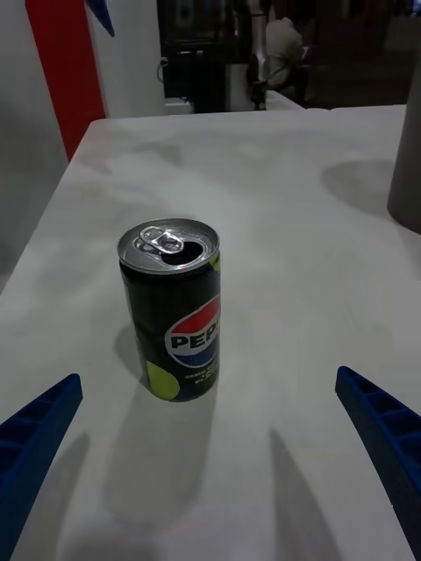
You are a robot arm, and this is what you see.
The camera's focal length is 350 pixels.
Between the spot at pixel [250, 158] and the can at [171, 308], the one more in the foreground is the can at [171, 308].
